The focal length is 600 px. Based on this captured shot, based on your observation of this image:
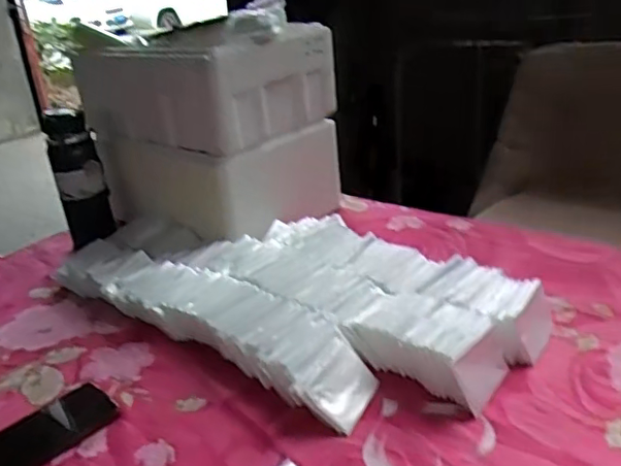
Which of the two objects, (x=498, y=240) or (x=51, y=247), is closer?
(x=498, y=240)

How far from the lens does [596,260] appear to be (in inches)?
32.79

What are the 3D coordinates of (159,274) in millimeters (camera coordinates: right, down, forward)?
(-208, 57, 827)

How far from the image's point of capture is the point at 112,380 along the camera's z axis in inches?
27.97

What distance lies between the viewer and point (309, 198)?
3.310 feet

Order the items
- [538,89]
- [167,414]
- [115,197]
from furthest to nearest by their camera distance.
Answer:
[538,89] > [115,197] > [167,414]

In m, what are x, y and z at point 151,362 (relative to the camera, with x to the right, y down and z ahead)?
(-0.195, 0.158, 0.736)

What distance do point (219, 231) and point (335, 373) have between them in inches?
14.34

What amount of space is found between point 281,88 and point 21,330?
503 mm

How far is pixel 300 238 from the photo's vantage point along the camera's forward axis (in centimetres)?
88.8

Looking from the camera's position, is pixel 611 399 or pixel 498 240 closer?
pixel 611 399

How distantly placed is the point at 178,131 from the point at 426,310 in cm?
46.9

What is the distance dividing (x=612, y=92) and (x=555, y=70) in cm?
13.7

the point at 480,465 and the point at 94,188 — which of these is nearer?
the point at 480,465

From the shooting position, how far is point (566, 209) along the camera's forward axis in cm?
144.9

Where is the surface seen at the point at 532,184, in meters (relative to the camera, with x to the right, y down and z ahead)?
(0.574, -0.127, 1.563)

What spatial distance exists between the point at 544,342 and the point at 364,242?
273 millimetres

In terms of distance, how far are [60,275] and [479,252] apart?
62.7cm

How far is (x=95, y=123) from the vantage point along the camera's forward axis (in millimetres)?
1020

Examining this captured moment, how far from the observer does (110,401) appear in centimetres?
67.6

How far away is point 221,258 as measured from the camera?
859 mm

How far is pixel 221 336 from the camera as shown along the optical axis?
696mm

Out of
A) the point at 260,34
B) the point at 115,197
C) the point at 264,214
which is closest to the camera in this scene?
the point at 260,34
